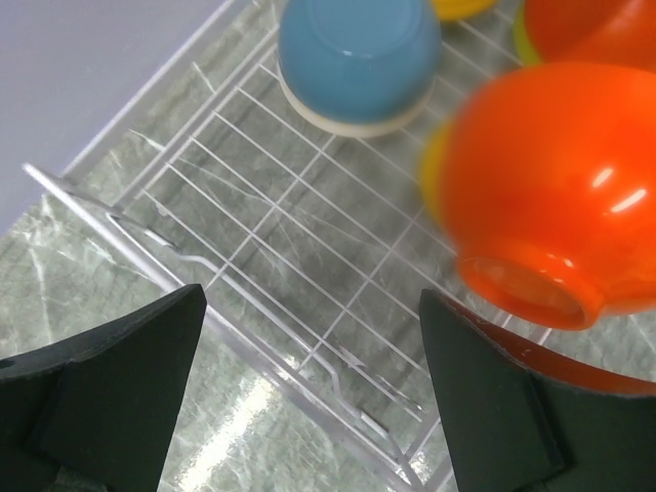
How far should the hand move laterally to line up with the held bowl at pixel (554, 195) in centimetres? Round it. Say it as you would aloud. Right: seven centimetres.
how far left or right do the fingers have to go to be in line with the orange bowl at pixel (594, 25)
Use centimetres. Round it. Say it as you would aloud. Right: eighteen centimetres.
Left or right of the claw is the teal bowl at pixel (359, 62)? Right.
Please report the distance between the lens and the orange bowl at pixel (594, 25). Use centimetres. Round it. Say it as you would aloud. Twenty-six centimetres.
